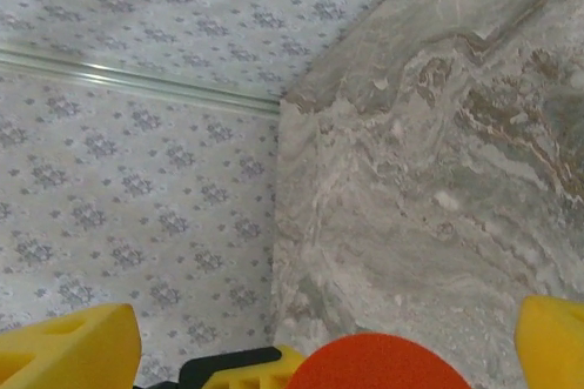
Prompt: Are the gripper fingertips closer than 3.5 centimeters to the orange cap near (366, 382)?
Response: yes

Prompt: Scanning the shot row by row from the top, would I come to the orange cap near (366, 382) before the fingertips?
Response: no

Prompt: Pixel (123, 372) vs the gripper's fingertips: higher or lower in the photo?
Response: lower

